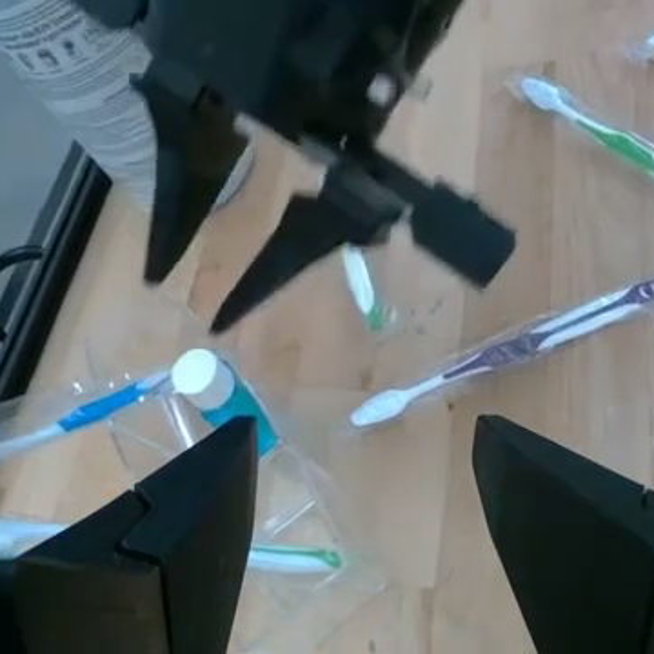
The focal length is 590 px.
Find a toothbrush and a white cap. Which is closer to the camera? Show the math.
Toothbrush: at (604, 311), depth ≈ 30.6 cm
White cap: at (200, 375), depth ≈ 26.1 cm
Depths: 26.1 < 30.6
Closer: white cap
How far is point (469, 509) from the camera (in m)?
0.289
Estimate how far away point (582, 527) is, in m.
0.071
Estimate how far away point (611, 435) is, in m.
0.283
